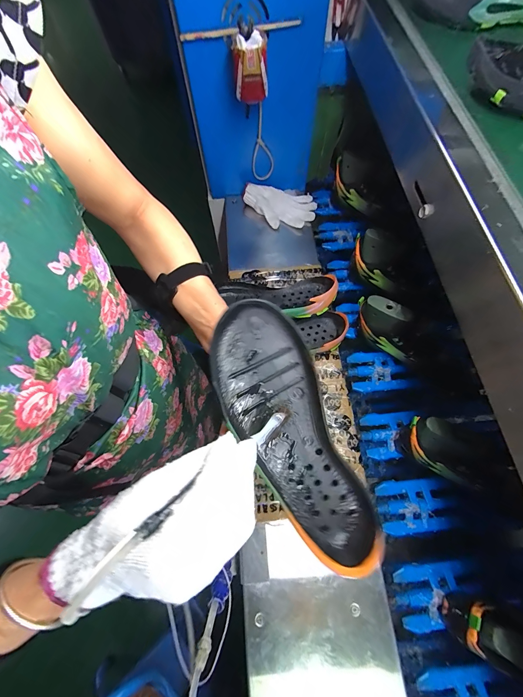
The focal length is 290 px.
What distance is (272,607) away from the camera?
45.4 cm

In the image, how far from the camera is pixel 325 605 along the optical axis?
18.05 inches

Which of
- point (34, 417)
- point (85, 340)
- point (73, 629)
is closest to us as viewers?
point (34, 417)

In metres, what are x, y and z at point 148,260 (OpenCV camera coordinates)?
(-0.150, -0.115, 0.388)

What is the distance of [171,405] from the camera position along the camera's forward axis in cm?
43.7

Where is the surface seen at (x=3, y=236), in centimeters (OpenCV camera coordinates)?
(-14.6, -6.3, 16.6)

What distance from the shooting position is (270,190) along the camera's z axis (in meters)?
0.835

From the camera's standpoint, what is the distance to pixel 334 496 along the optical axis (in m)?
0.303

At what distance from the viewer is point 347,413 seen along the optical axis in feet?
1.911

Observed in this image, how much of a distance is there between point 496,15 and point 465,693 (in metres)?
1.045

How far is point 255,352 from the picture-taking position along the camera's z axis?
0.296 metres

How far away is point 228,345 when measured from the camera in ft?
0.950

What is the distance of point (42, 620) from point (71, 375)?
0.179m

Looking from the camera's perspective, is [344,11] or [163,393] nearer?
[163,393]

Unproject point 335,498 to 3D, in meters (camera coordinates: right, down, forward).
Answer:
(0.080, 0.163, 0.303)

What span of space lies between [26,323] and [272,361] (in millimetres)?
200

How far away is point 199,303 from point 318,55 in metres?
0.611

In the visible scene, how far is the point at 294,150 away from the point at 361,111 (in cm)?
17.9

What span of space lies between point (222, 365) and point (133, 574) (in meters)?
0.175

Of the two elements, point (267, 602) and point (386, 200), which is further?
point (386, 200)

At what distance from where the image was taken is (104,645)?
0.917 meters

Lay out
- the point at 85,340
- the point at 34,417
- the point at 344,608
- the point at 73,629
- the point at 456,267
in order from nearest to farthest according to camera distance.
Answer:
1. the point at 34,417
2. the point at 85,340
3. the point at 344,608
4. the point at 456,267
5. the point at 73,629
